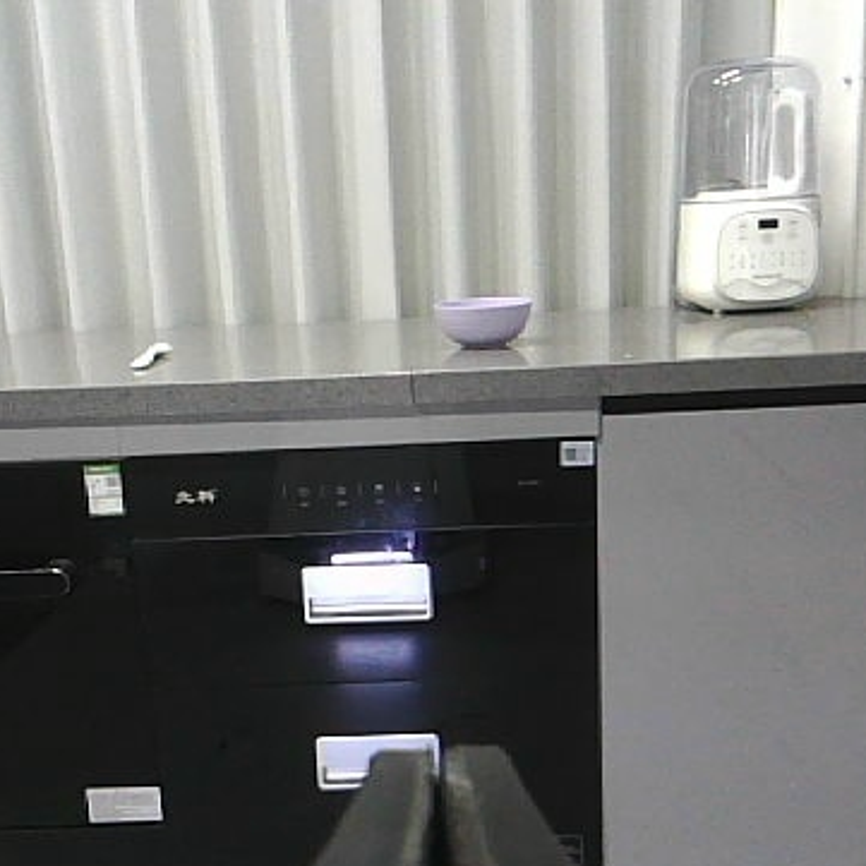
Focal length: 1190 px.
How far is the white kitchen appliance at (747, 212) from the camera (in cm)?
173.4
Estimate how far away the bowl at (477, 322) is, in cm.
154.6
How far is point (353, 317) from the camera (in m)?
2.043
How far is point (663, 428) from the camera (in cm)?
141.5
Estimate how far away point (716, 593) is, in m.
1.477
